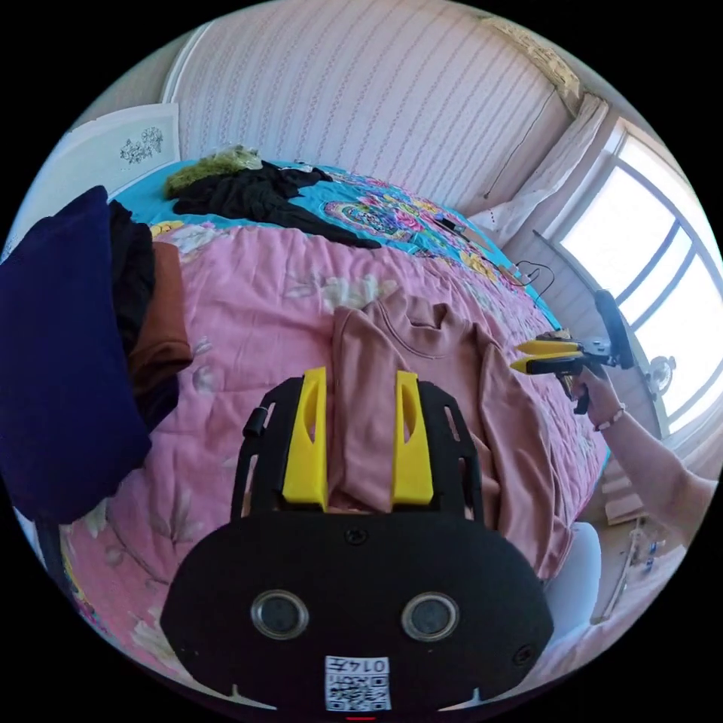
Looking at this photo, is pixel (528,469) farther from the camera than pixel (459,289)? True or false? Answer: False
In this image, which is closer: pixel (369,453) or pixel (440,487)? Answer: Pixel (440,487) is in front.
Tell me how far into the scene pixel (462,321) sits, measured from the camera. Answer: Roughly 400 millimetres from the viewpoint.
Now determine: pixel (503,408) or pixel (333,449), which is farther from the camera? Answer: Pixel (503,408) is the farther one.
